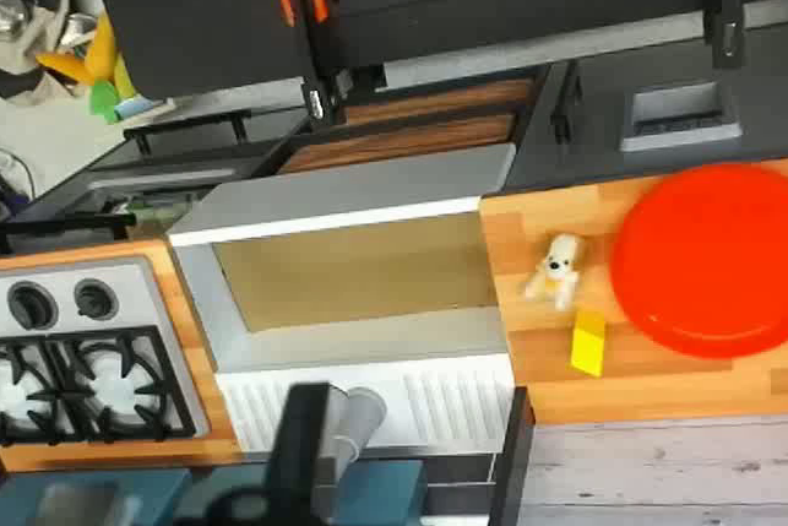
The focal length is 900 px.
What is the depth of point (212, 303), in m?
1.027
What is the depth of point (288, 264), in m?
1.012
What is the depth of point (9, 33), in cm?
144.1
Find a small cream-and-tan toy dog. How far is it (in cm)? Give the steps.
Location: (555, 282)
Endpoints: (547, 298), (569, 235)
Size in pixels = √((569 − 547)² + (298 − 235)²) = 67 px
Actual size ≈ 6.1 cm
Depth = focal length × actual size / size in pixels = 900 × 6.1 / 67 = 81.9 cm
